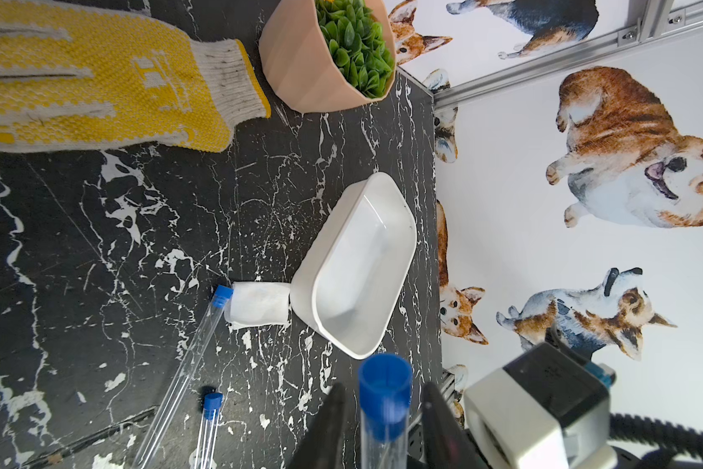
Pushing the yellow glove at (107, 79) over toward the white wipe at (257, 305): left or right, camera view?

right

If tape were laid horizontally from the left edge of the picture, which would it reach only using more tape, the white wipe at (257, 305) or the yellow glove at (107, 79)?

the white wipe

